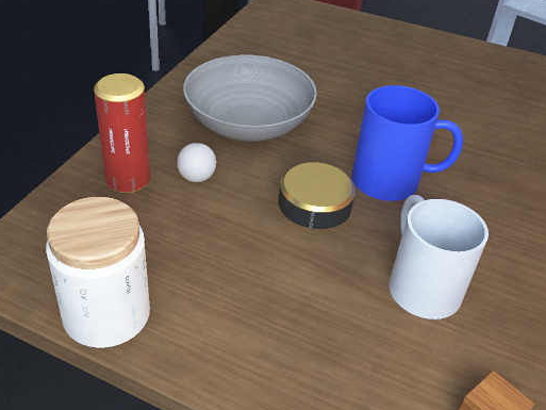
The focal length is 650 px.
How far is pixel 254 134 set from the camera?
789 mm

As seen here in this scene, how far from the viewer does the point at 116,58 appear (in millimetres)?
2529

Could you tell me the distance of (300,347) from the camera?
611 mm

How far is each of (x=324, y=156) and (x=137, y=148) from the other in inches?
9.66

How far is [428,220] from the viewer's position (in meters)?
0.656

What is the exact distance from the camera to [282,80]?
90.2cm

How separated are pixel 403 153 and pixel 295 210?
5.37 inches

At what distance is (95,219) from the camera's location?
54.5cm

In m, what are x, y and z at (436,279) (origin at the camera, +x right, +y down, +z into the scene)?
(0.151, 0.068, 0.611)

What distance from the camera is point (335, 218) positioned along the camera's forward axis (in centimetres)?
71.9

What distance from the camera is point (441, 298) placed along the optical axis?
0.628 metres

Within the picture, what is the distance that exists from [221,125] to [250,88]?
0.484 ft

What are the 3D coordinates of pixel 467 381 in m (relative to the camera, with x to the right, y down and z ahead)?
(0.174, 0.158, 0.599)

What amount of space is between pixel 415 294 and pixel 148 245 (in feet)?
0.918

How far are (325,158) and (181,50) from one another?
191.5 cm

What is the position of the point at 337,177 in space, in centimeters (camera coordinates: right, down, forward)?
(7.4, -3.2, 74.6)

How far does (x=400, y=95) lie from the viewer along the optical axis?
2.517 feet
